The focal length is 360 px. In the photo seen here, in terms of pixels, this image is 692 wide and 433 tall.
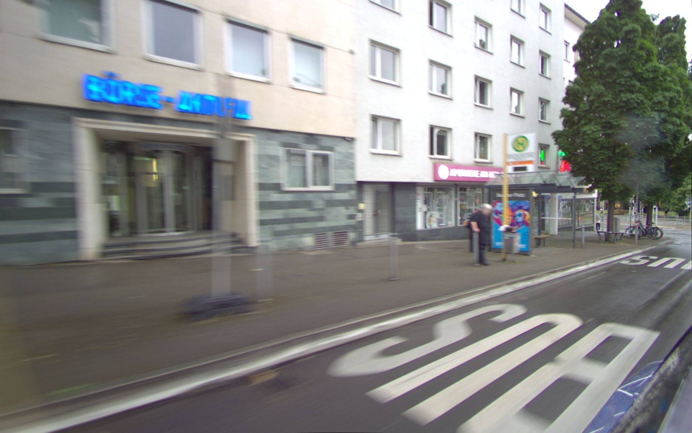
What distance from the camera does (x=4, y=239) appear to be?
7.31m

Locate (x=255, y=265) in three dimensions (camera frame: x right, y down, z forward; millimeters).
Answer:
(-2052, 1225, 8536)

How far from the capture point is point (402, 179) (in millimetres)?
14248

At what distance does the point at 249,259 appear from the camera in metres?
9.32

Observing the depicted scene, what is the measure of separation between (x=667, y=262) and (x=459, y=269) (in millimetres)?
8544

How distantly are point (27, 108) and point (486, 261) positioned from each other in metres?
11.0

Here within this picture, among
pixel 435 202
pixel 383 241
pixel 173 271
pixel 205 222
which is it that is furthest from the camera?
pixel 435 202

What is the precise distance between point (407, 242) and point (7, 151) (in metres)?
12.2

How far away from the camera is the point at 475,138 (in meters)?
17.3

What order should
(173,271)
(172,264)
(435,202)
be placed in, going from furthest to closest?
(435,202)
(172,264)
(173,271)

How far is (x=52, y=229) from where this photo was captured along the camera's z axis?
776 cm

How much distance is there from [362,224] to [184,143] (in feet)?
21.8

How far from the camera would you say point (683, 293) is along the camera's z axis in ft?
22.5

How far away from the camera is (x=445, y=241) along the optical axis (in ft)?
51.8

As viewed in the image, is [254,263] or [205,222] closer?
[254,263]

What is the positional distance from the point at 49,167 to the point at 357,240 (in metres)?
8.90

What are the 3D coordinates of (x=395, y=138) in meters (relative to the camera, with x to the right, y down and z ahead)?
(2.22, -2.92, 14.57)

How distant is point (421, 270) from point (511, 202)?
570cm

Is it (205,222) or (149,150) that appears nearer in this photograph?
(149,150)

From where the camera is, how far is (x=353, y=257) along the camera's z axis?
1028 centimetres

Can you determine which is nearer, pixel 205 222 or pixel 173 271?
pixel 173 271

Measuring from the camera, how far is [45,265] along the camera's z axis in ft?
24.8

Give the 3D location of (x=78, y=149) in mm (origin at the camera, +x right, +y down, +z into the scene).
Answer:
(-5861, -1341, 7976)
